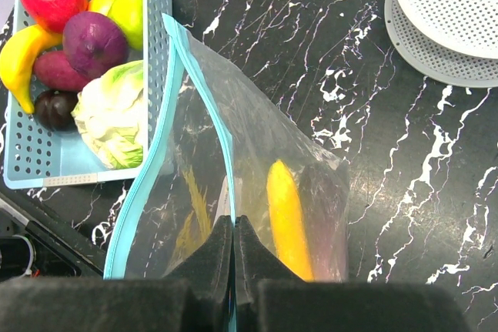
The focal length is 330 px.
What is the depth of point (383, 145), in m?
0.370
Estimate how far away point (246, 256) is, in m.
0.096
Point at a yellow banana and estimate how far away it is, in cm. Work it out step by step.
Pixel: (31, 40)
Opposite edges: (12, 94), (39, 26)
Span in pixels = √((39 − 12)² + (94 − 26)²) = 73 px
Real span ≈ 9.9 cm
Depth = focal length × real span ÷ span in pixels = 330 × 9.9 ÷ 73 = 44.8 cm
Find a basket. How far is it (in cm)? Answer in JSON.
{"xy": [50, 159], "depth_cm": 48.4}
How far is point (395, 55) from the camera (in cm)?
37.8
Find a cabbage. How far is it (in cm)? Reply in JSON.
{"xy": [108, 113], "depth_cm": 38.5}
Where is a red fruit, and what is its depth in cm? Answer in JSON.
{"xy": [52, 6], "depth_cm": 41.1}
